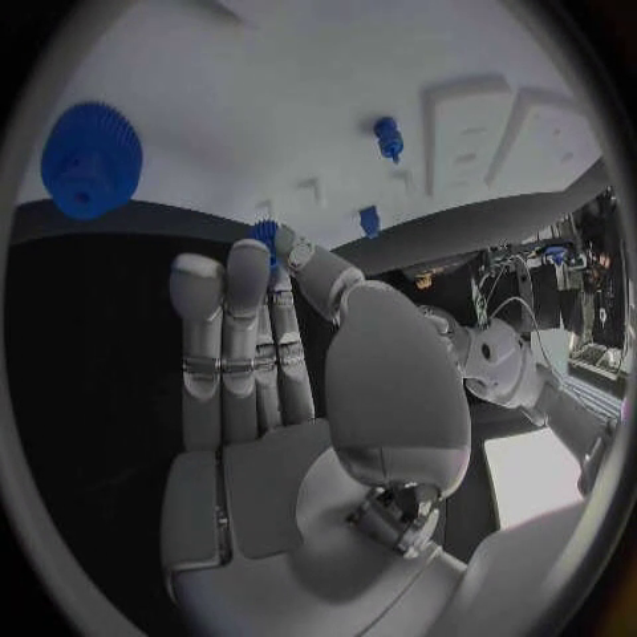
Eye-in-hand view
The camera sees the surface at [441, 181] at a depth of twelve centimetres.
Along the camera's viewing axis, the surface at [388, 186] is fourteen centimetres out.
Measured from the camera, the surface at [348, 169] is twelve centimetres away.
Depth comparison of the surface at [202, 146] and the surface at [372, 190]: the farther is the surface at [372, 190].
The surface at [331, 129] sits eight centimetres from the camera.
Seen from the camera, the surface at [446, 169] lies at a depth of eleven centimetres.
